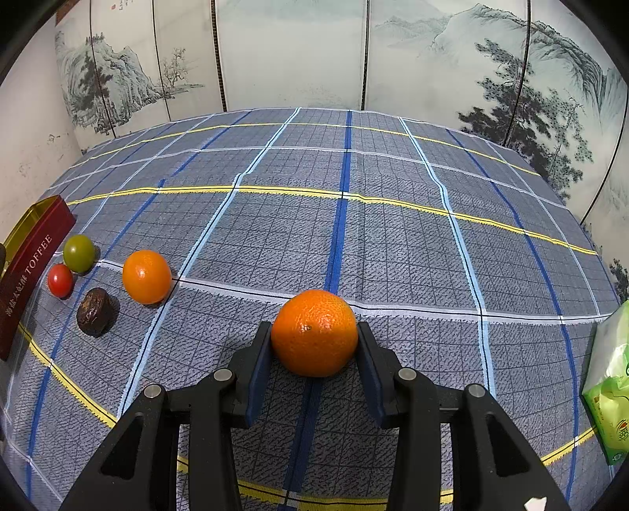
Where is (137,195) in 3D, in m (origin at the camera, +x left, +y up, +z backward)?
(0.214, 0.088, -0.229)

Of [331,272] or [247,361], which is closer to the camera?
[247,361]

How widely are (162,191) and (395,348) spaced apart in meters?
0.275

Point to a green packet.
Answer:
[611, 385]

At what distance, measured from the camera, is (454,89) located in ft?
1.594

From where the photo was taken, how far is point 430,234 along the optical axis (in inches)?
6.97

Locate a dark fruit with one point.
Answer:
[94, 311]

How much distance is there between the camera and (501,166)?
29.6 centimetres

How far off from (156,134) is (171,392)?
1.886 feet

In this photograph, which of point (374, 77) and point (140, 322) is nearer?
point (140, 322)

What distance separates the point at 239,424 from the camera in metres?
0.062

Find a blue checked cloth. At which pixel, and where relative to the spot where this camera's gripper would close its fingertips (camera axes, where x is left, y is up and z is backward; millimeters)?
(354, 236), offset (-29, 59, -45)

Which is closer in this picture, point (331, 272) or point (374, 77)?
point (331, 272)

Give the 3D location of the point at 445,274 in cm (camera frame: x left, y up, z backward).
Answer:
(-9.2, -0.5, -15.1)

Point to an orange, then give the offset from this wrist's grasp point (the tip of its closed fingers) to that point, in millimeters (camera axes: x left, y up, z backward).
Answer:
[315,332], offset (0, 10, 34)

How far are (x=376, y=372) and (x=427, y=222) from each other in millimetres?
152

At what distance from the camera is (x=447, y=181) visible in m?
0.236

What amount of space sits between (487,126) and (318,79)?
56.2 cm

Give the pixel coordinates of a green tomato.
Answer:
(79, 252)

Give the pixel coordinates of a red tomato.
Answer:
(60,280)

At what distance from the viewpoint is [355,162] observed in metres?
0.250

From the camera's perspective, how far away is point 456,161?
27.7cm

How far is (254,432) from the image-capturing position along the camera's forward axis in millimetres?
93
